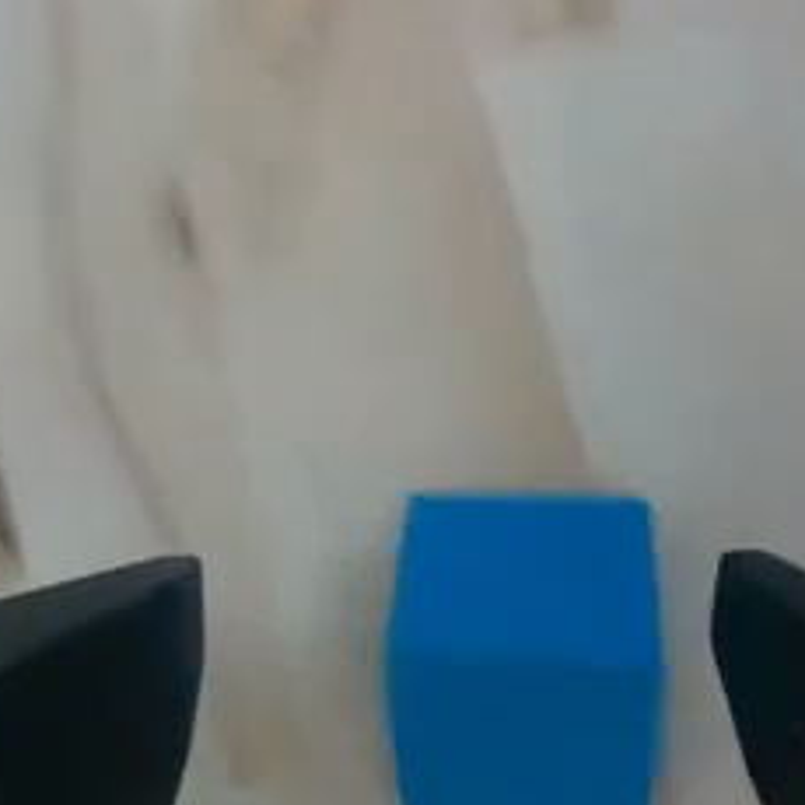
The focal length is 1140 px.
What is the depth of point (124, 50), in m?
0.167
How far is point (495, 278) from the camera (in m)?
0.151
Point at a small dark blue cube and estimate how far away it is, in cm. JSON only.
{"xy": [523, 656], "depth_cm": 12.1}
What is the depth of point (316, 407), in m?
0.152
